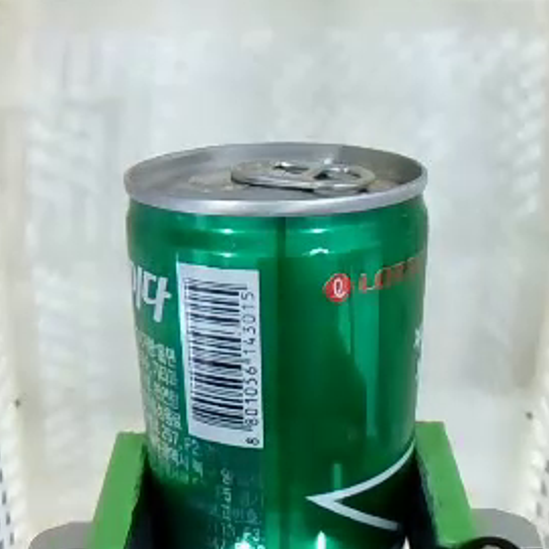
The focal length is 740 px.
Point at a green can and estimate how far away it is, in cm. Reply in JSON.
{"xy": [278, 252], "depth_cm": 10.5}
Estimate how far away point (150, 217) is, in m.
0.11
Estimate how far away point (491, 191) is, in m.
0.29
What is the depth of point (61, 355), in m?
0.31
